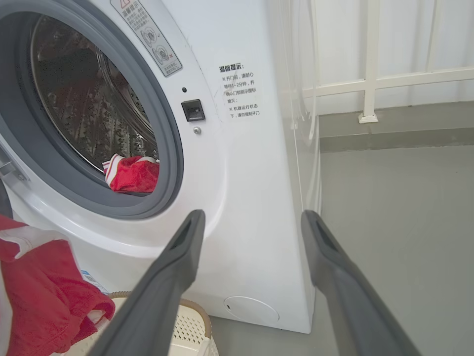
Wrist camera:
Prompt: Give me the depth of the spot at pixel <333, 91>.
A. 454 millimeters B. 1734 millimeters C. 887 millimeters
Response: C

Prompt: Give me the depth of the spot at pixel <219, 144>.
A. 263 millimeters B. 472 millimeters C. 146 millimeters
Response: A

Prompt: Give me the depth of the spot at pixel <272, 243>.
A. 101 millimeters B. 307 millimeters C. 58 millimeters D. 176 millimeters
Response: B

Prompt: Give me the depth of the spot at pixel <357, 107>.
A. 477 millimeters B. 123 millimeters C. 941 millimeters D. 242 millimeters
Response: C

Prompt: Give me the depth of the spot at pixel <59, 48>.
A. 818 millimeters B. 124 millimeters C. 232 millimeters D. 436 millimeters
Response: D

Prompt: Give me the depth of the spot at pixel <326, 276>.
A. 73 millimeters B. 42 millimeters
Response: A

